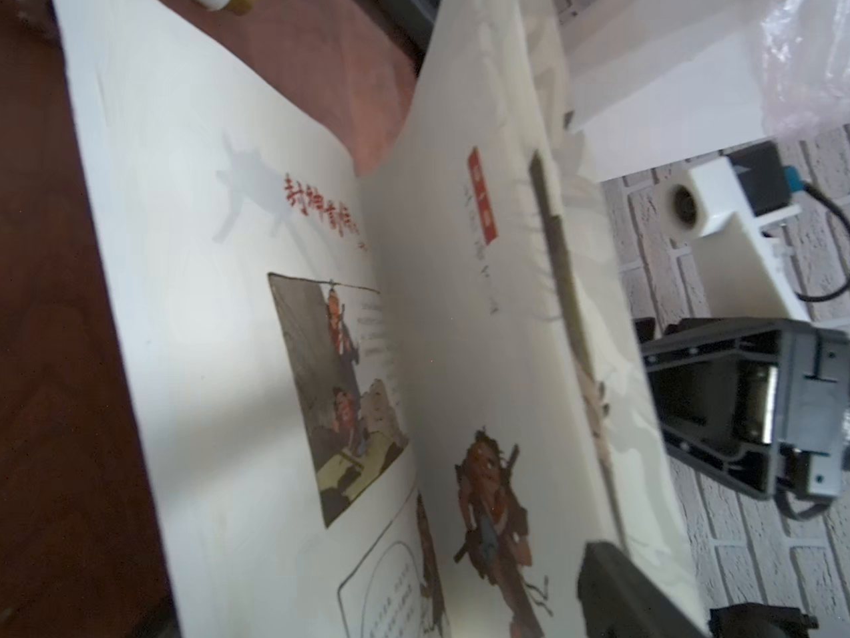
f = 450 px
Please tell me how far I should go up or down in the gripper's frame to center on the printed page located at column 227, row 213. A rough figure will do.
5 cm up
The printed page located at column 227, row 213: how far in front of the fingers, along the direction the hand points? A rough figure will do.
approx. 5 cm
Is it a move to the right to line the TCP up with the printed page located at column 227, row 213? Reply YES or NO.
NO
